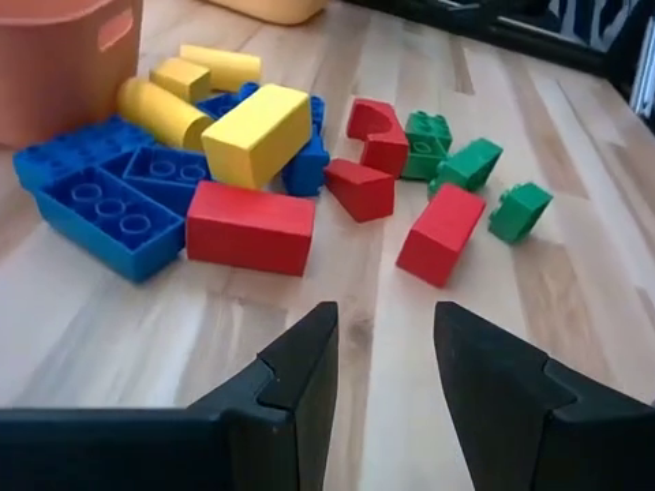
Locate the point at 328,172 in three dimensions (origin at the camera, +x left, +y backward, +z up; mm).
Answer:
(-1, -291, 48)

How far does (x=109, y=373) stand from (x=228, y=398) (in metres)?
0.14

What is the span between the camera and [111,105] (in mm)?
283

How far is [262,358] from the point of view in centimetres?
7.5

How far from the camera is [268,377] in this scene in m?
0.07

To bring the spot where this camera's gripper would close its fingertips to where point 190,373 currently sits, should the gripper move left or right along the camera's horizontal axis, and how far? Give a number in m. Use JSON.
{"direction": "left", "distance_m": 0.071}

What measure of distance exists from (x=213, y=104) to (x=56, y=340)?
0.608 ft

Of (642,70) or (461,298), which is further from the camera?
(642,70)

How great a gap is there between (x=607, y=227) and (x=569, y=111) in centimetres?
23.0

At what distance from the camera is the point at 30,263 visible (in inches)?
8.17

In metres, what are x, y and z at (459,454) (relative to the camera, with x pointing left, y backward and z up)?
(-0.055, -0.181, -0.088)

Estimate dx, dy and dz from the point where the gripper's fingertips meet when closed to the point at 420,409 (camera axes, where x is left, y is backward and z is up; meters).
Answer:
(-0.027, -0.084, -0.053)

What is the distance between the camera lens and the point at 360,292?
9.29 inches

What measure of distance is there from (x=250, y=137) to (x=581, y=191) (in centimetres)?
29.7

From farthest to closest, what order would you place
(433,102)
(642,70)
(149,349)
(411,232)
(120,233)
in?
1. (642,70)
2. (433,102)
3. (411,232)
4. (120,233)
5. (149,349)

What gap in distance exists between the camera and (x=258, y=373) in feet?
0.23

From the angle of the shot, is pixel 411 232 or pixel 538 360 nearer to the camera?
pixel 538 360

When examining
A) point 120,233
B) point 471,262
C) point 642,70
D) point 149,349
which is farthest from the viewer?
point 642,70

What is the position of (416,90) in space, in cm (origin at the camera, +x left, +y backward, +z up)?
(-9.2, -45.2, 15.9)

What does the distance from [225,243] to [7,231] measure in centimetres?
10.6

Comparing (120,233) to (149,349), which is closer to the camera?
(149,349)

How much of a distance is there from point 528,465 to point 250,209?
0.589ft

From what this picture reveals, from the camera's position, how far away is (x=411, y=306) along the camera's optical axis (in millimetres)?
237

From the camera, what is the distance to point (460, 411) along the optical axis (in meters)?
0.09

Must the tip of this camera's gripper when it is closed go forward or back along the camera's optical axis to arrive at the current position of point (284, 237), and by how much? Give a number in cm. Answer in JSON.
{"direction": "forward", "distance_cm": 10.8}

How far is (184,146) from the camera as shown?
10.73 inches

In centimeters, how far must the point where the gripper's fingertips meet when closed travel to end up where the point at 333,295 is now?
12.3
